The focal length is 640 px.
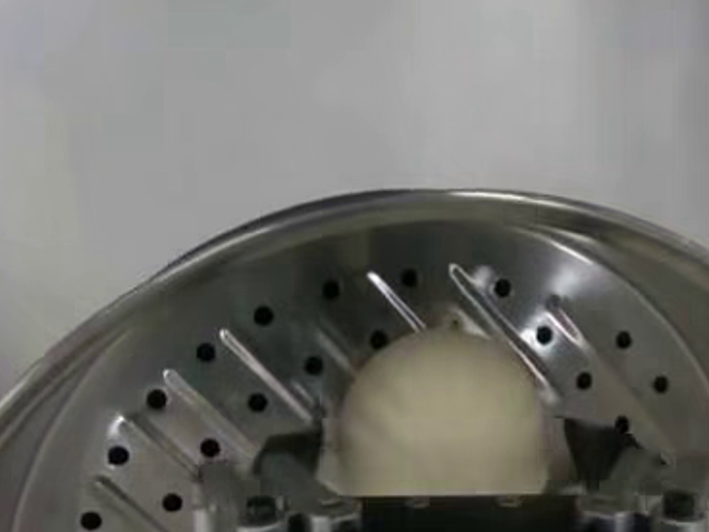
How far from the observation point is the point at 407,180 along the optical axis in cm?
37.1

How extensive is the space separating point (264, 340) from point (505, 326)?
87 millimetres

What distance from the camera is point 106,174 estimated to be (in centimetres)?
35.5

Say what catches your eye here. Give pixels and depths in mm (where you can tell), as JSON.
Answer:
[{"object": "cream-white baozi", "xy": [440, 419]}, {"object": "perforated tray", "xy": [183, 448], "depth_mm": 223}]

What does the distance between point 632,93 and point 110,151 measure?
306 millimetres

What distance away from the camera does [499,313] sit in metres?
0.231

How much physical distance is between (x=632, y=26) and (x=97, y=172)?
1.064 feet

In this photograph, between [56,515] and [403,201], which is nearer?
[403,201]

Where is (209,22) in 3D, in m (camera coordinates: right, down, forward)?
(-0.077, -0.131, 0.356)

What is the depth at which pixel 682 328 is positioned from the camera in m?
0.231

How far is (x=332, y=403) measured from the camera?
0.741 feet

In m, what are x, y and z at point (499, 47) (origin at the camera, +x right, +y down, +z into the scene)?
(0.086, -0.129, 0.373)

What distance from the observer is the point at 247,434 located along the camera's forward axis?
0.224 metres

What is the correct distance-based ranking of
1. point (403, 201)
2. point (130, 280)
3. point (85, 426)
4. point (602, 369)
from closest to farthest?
point (403, 201) < point (85, 426) < point (602, 369) < point (130, 280)

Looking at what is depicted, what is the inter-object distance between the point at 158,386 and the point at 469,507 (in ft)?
0.379

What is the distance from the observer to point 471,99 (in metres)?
0.372

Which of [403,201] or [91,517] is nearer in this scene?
[403,201]

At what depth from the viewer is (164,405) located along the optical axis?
0.725 ft
